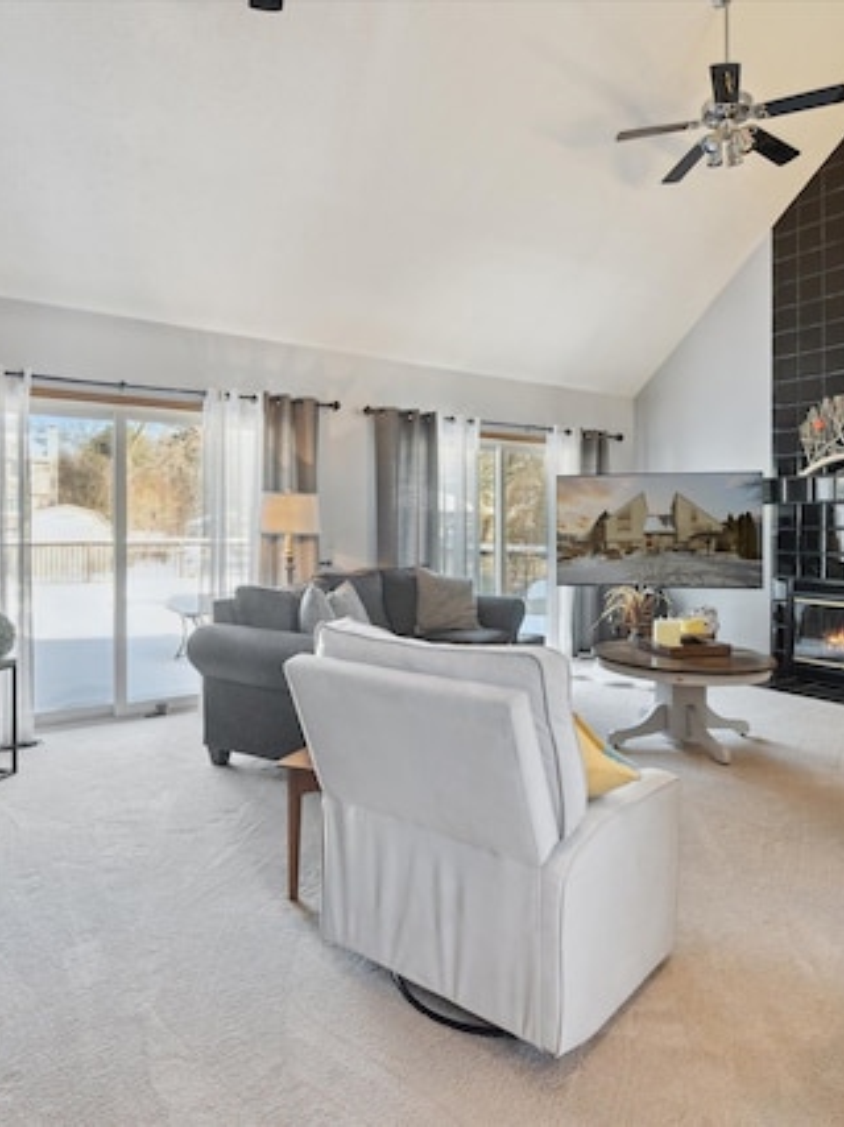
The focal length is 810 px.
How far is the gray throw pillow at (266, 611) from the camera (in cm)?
432.4
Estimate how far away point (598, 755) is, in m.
2.088
